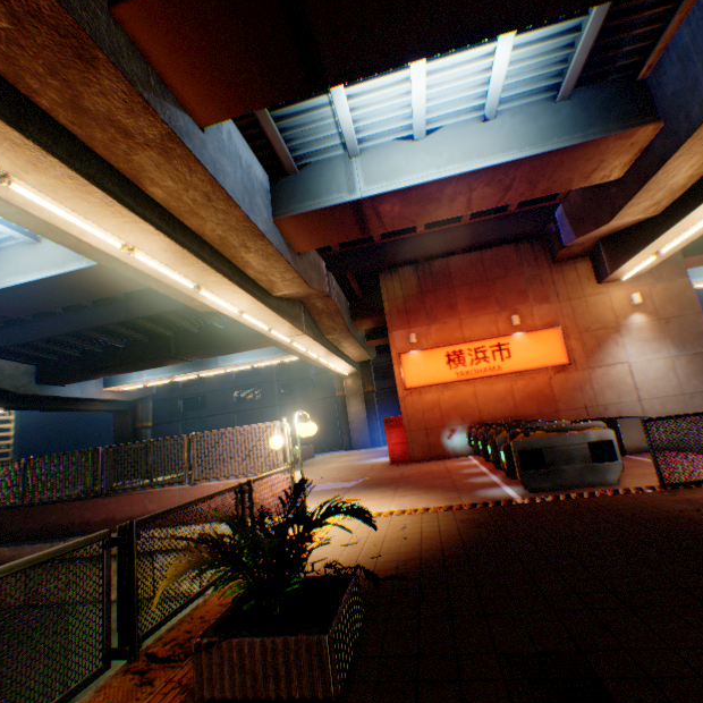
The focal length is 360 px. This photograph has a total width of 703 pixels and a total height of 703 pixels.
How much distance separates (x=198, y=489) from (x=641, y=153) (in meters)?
13.9

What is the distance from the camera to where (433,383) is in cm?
1572

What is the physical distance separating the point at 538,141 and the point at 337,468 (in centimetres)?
1439

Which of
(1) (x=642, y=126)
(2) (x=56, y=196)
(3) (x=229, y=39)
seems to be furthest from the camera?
(1) (x=642, y=126)

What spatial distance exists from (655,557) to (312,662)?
381 centimetres

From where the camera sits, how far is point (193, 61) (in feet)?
18.5

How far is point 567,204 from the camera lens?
44.3 ft

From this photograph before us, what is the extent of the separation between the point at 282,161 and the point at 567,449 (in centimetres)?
968

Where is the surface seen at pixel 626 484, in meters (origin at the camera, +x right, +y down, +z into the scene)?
(5.29, 2.56, 7.05)

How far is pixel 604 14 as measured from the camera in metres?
7.08

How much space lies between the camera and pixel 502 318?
15840 mm

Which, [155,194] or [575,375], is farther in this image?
[575,375]

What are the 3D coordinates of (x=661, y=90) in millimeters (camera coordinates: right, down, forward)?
(7025, -5929, 8295)

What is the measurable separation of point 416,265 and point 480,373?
18.7 feet

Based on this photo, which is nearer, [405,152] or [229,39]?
[229,39]

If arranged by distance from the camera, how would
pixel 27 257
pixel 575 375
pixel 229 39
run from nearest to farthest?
pixel 229 39, pixel 27 257, pixel 575 375

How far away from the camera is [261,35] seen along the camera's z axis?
17.8 ft

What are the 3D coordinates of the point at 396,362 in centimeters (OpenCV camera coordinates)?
(201, 48, 1640)

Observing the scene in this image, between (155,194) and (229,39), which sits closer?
(229,39)

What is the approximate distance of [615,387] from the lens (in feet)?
47.7

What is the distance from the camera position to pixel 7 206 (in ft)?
22.8

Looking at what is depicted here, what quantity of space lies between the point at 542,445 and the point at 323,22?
8.42 m

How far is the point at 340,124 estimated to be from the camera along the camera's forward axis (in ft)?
28.6
